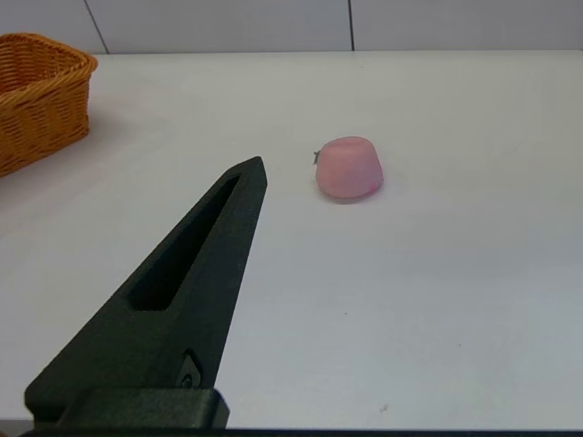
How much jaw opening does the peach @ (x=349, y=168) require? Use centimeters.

~6.5 centimeters

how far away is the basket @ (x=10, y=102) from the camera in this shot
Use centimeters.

~46.1 centimeters

